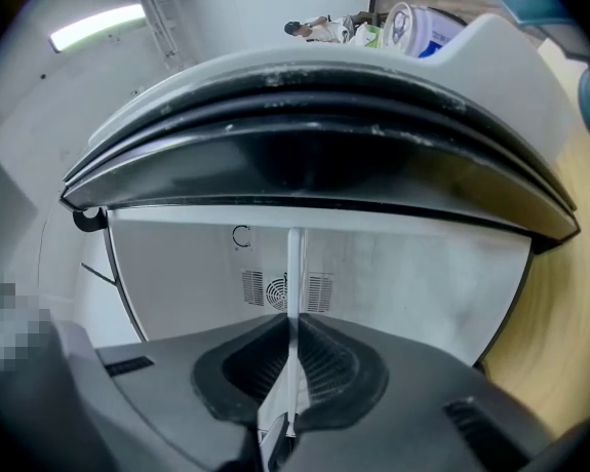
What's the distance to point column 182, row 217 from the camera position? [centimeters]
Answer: About 9.9 centimeters.
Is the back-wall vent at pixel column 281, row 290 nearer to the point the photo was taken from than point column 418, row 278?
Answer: no
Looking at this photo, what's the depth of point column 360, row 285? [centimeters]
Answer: 29.5 centimeters or so.
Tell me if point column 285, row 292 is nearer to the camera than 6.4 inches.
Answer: no
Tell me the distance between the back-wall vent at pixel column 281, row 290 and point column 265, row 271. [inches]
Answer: I get 2.1 inches.
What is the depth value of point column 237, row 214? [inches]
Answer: 3.7 inches from the camera.
